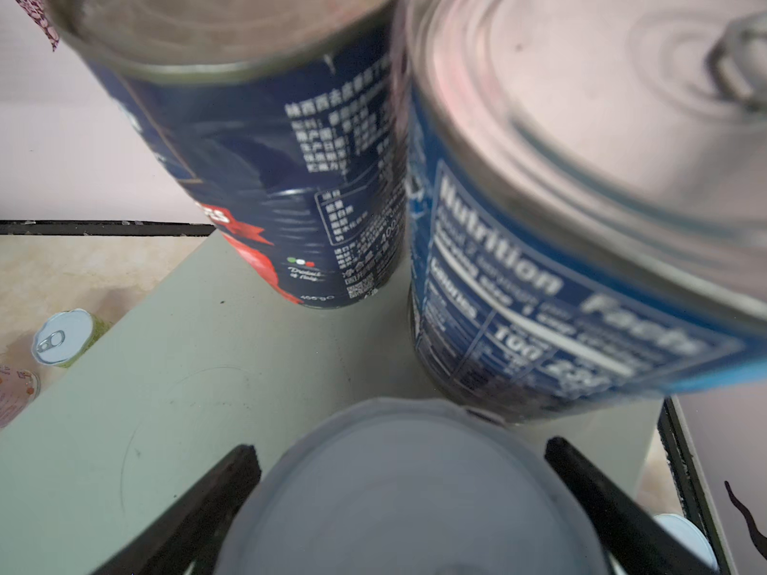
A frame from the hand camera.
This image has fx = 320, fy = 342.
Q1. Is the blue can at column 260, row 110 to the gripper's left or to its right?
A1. Left.

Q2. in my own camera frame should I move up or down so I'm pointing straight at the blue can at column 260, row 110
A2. Up.

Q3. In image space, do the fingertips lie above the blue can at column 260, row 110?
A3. No.

